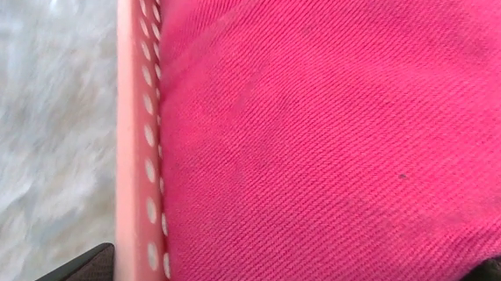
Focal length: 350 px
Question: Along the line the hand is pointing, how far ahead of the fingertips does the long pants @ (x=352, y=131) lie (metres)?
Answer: Moving straight along its axis, the tool tip reaches the level of the long pants @ (x=352, y=131) after 0.011 metres.

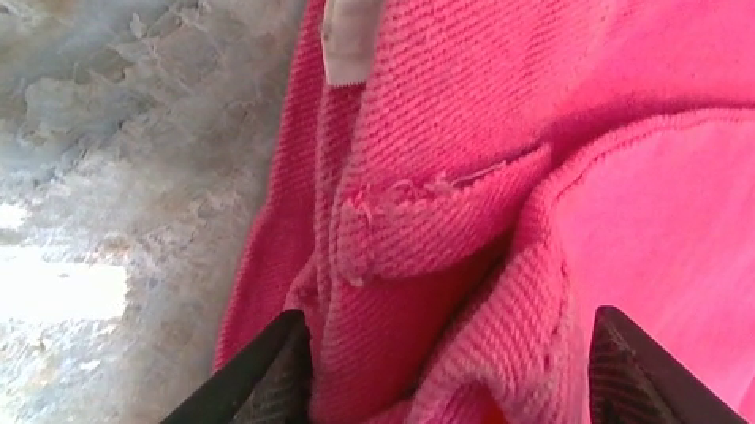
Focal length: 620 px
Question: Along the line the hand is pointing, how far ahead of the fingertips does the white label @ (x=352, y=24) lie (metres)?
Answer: Moving straight along its axis, the tool tip reaches the level of the white label @ (x=352, y=24) after 0.012 metres.

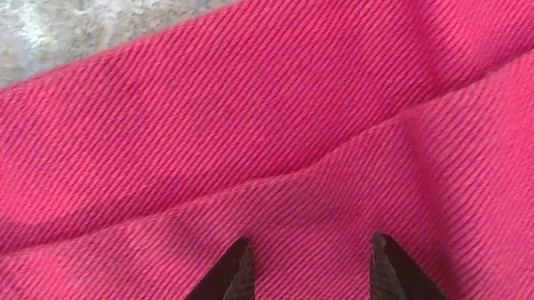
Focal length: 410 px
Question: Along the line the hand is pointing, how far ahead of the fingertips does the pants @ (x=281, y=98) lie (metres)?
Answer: Moving straight along its axis, the tool tip reaches the level of the pants @ (x=281, y=98) after 0.015 metres.

